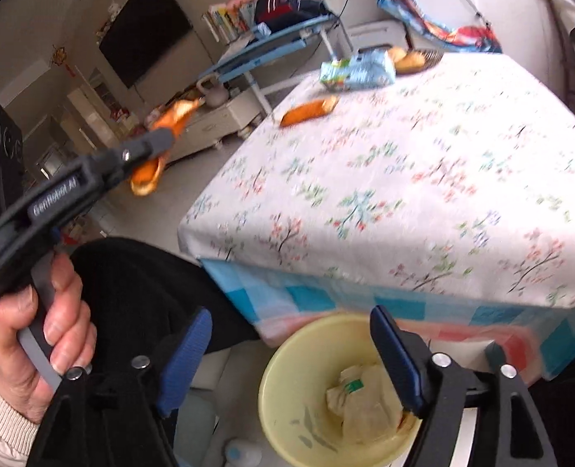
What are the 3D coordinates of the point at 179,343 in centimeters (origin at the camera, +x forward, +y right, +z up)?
(8.0, -3.9, -3.9)

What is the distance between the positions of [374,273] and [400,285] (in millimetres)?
20

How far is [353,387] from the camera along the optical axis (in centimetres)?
39.8

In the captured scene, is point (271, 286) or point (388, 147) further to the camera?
point (271, 286)

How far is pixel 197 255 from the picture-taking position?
0.280 meters

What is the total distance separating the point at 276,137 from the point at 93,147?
4491 millimetres

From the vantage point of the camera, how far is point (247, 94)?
5.075ft

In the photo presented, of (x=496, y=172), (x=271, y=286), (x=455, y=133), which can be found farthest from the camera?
(x=271, y=286)

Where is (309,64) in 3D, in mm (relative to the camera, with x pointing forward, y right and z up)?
(1358, 133, 1088)

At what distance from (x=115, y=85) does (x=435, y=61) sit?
3159mm

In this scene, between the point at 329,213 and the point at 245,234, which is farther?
the point at 245,234

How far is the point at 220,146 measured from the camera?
184.5 cm

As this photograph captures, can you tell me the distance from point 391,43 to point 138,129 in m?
2.460

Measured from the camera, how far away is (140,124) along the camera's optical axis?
216.6 cm

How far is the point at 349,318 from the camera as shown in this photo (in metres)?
0.281

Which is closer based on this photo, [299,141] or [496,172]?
[496,172]

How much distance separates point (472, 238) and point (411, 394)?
9.8cm

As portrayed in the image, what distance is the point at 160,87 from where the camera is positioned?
192.8 cm

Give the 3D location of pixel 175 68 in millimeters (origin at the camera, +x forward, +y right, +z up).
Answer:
(1711, -972, 1451)

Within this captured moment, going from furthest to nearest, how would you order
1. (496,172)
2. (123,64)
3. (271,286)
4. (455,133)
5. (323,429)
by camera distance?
(123,64)
(323,429)
(271,286)
(455,133)
(496,172)

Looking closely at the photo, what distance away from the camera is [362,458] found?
285 mm

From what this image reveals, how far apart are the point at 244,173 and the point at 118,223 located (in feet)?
7.792

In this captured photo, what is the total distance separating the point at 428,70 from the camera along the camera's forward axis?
1.012 feet
